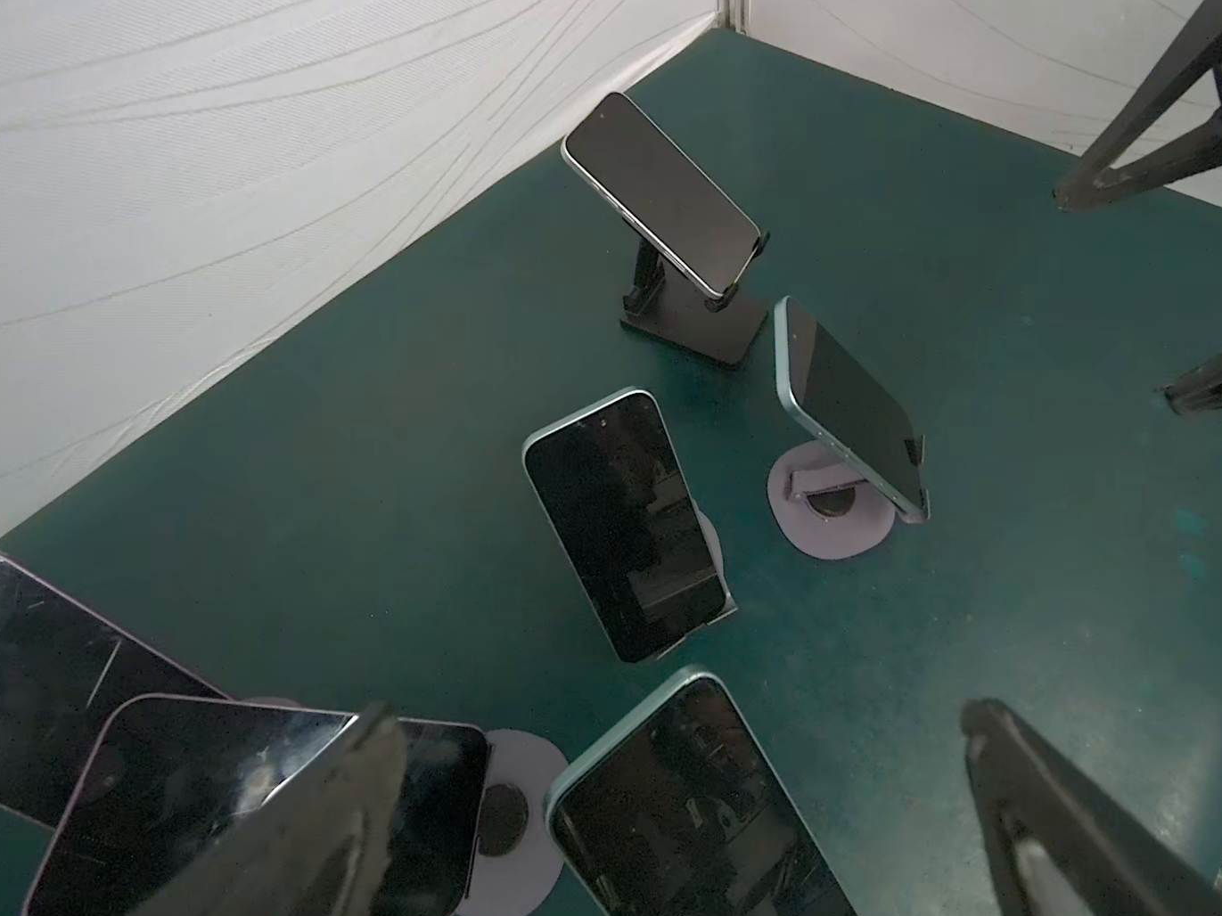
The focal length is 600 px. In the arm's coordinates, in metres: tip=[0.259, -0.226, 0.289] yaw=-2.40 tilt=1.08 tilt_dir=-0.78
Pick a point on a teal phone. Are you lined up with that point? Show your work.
Teal phone: at (677, 830)
Going straight down, the gripper lands at: (712, 802)
Offset right in the image ≈ -0.012 m
Offset up in the image ≈ -0.008 m
Image right, in the arm's axes = (cos(yaw), sin(yaw)) = (cos(-2.40), sin(-2.40)) = (-0.737, -0.675)
Image up, in the arm's axes = (-sin(yaw), cos(yaw)) = (0.675, -0.737)
Move = offset right × image right + offset up × image up = -0.012 × (-0.737, -0.675) + (-0.008) × (0.675, -0.737) = (0.003, 0.014) m
New position = tip + move = (0.259, -0.226) + (0.003, 0.014) = (0.262, -0.212) m
Length of the move = √(0.003² + 0.014²) = 0.014 m
Lined up (within 0.02 m)? 0.014 < 0.02, so yes
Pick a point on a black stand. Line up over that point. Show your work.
Black stand: at (666, 310)
Going straight down, the gripper lands at: (712, 802)
Offset right in the image ≈ -0.030 m
Offset up in the image ≈ 0.342 m
Image right, in the arm's axes = (cos(yaw), sin(yaw)) = (cos(-2.40), sin(-2.40)) = (-0.737, -0.675)
Image up, in the arm's axes = (-sin(yaw), cos(yaw)) = (0.675, -0.737)
Move = offset right × image right + offset up × image up = -0.030 × (-0.737, -0.675) + 0.342 × (0.675, -0.737) = (0.253, -0.232) m
New position = tip + move = (0.259, -0.226) + (0.253, -0.232) = (0.512, -0.458) m
Length of the move = √(0.253² + (-0.232)²) = 0.343 m
Lined up already (within 0.02 m)? 0.343 ≥ 0.02, so no
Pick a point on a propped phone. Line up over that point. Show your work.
Propped phone: at (600, 462)
Going straight down, the gripper lands at: (712, 802)
Offset right in the image ≈ -0.051 m
Offset up in the image ≈ 0.136 m
Image right, in the arm's axes = (cos(yaw), sin(yaw)) = (cos(-2.40), sin(-2.40)) = (-0.737, -0.675)
Image up, in the arm's axes = (-sin(yaw), cos(yaw)) = (0.675, -0.737)
Move = offset right × image right + offset up × image up = -0.051 × (-0.737, -0.675) + 0.136 × (0.675, -0.737) = (0.129, -0.066) m
New position = tip + move = (0.259, -0.226) + (0.129, -0.066) = (0.388, -0.292) m
Length of the move = √(0.129² + (-0.066)²) = 0.145 m
Lined up already (within 0.02 m)? 0.145 ≥ 0.02, so no
